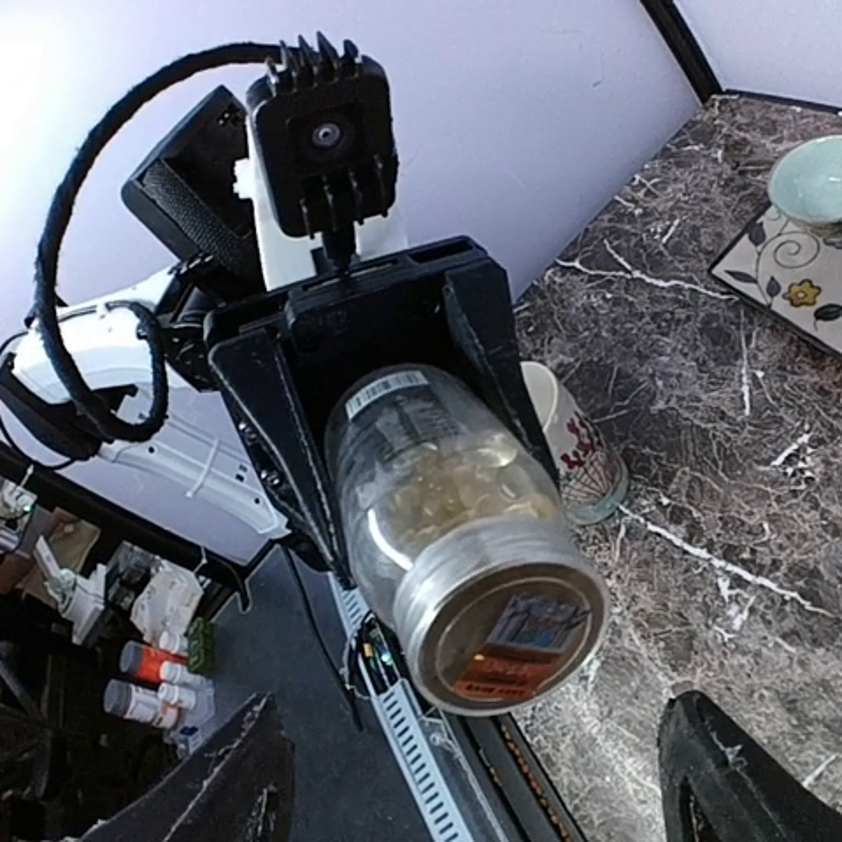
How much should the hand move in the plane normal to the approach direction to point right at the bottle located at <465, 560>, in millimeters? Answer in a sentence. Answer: To center the bottle located at <465, 560> on the tool axis, the gripper moves 2 millimetres to the left and 23 millimetres up.
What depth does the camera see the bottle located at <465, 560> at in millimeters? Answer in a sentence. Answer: The camera is 99 millimetres from the bottle located at <465, 560>.
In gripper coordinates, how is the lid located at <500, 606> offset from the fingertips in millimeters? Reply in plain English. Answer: Roughly 4 millimetres to the right, 17 millimetres up and 13 millimetres forward.
